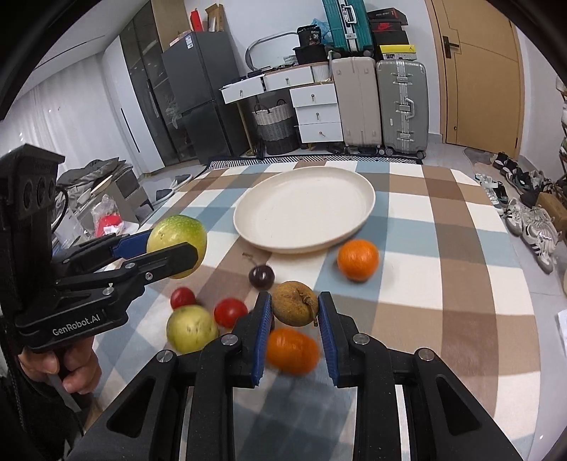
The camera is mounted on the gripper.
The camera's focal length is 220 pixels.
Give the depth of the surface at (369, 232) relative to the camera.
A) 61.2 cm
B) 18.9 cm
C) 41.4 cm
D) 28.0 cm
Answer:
D) 28.0 cm
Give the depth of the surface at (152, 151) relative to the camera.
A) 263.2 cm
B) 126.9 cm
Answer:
A) 263.2 cm
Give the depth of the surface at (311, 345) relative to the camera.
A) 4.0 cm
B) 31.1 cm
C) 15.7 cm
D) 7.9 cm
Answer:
C) 15.7 cm
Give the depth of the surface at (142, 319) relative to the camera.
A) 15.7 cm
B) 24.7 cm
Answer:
B) 24.7 cm
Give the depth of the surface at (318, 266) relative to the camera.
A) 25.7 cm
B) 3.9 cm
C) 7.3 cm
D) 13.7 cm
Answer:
A) 25.7 cm
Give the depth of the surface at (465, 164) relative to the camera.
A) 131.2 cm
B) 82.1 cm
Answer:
A) 131.2 cm
